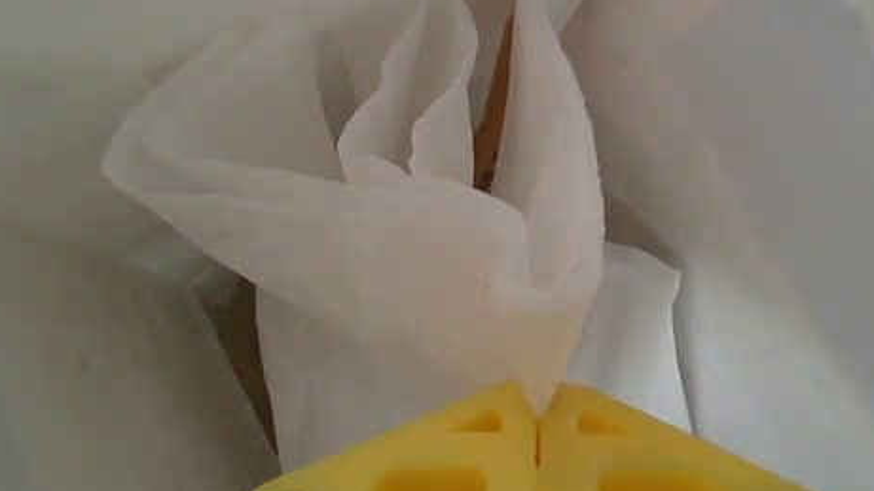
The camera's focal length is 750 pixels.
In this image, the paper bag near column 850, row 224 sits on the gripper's right.
